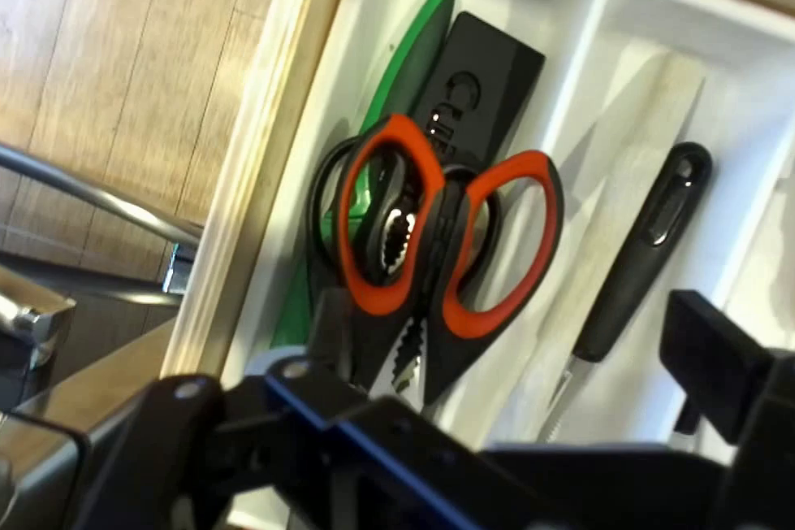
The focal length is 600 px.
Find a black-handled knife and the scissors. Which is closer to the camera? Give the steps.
Black-handled knife: at (642, 254), depth: about 26.2 cm
Scissors: at (388, 298), depth: about 22.3 cm
Comparison: 22.3 < 26.2
Closer: scissors
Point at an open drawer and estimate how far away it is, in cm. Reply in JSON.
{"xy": [266, 157], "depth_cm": 21.6}
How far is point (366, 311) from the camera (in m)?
0.222
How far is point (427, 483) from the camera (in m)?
0.080
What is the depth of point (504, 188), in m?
0.253
